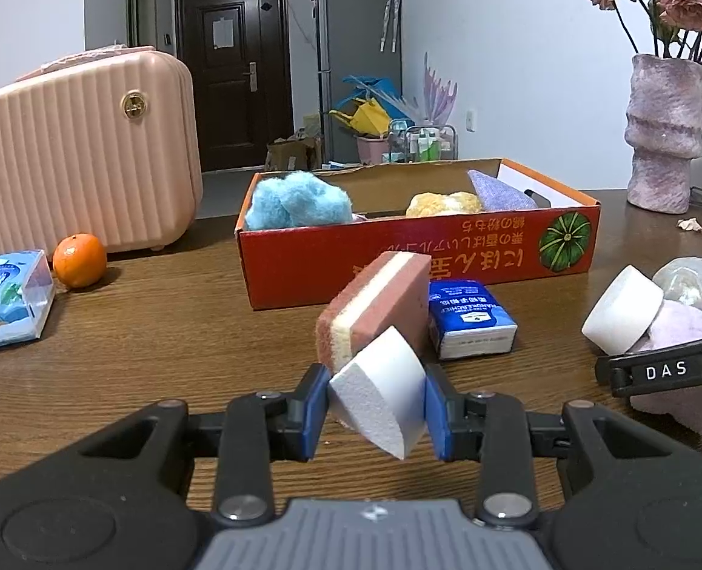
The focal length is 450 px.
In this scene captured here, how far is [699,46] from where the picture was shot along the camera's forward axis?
44.7 cm

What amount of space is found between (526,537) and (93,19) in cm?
309.2

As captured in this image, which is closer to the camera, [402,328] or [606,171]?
[402,328]

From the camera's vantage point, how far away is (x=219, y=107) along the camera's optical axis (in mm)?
4342

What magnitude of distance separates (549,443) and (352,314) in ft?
0.459

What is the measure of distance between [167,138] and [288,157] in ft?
12.622

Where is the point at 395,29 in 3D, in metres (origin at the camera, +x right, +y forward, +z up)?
(0.281, 2.692, 1.707)

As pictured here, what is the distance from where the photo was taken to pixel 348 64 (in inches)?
108.72

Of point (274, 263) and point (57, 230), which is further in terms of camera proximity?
point (57, 230)

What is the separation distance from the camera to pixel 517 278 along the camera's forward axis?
15.49 inches

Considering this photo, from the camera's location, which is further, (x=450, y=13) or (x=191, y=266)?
(x=450, y=13)

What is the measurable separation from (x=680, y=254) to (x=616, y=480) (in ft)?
1.658

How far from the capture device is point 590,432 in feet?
0.264

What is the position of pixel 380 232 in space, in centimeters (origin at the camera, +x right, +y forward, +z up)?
(2.3, 35.3, 4.1)

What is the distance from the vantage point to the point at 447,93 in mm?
2051

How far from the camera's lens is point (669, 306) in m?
0.247

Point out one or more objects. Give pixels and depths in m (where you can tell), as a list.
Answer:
- white foam wedge (377, 392): 0.130 m
- orange cardboard box (416, 247)
- blue fluffy ball (295, 202): 0.335 m

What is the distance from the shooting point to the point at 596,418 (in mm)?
87
